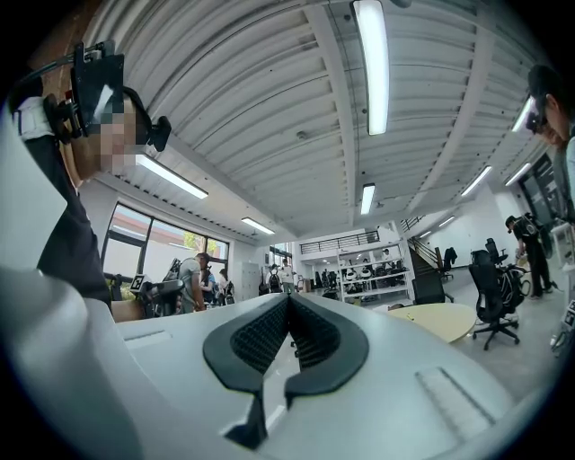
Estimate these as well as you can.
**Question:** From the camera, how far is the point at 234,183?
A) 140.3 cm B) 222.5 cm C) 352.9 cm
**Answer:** B) 222.5 cm

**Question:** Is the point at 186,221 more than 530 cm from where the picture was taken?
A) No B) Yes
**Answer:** A) No

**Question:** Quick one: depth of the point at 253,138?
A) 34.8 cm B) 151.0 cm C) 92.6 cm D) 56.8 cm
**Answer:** B) 151.0 cm

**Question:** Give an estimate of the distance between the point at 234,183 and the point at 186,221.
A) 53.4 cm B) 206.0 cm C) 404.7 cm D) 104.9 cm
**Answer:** B) 206.0 cm

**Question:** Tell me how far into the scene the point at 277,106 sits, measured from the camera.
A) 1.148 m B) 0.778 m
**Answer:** A) 1.148 m

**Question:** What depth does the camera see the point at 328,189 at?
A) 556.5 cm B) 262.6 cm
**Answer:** B) 262.6 cm

